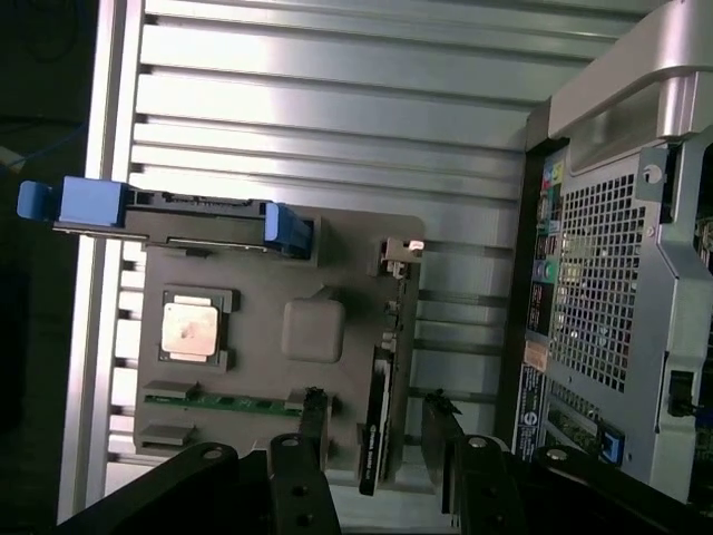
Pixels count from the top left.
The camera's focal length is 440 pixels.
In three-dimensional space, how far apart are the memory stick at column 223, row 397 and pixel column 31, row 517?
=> The distance is about 129.2 centimetres.
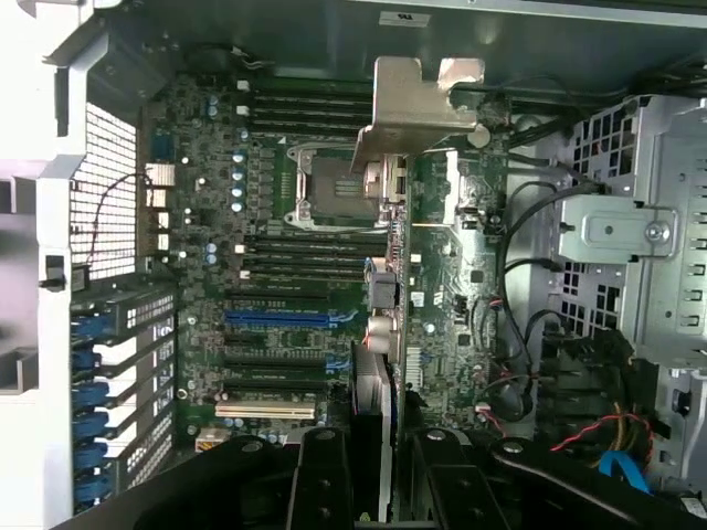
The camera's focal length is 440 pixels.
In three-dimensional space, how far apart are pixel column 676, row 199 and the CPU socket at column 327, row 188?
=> The distance is about 26.2 centimetres.
